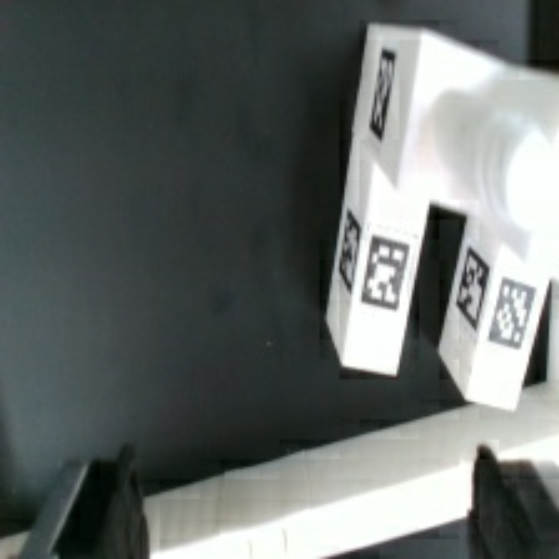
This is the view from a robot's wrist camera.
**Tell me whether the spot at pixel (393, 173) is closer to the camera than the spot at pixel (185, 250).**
Yes.

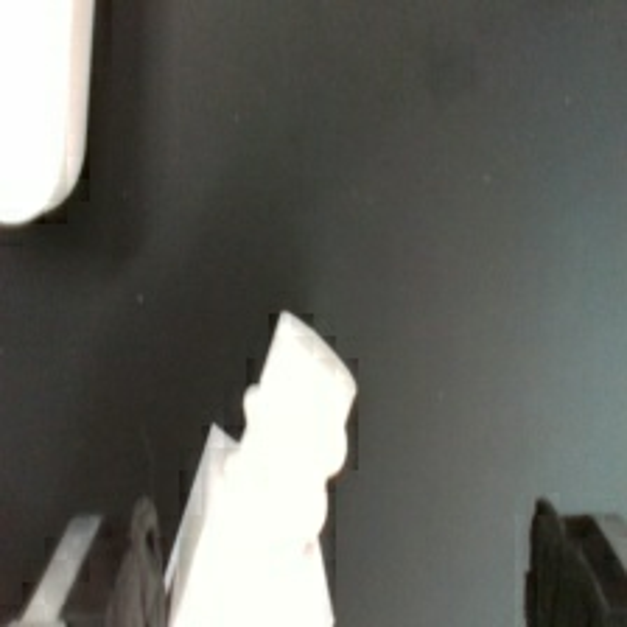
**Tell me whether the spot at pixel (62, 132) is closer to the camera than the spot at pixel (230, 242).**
Yes.

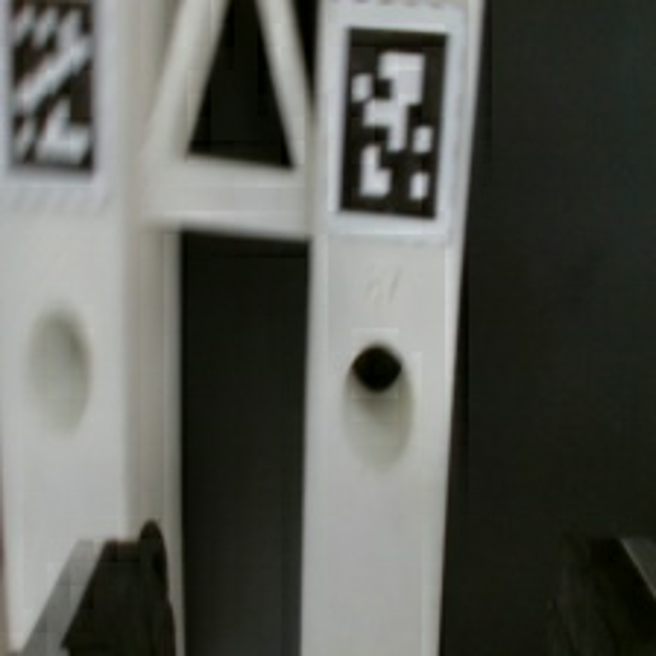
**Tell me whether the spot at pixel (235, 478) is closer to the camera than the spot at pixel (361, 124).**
No.

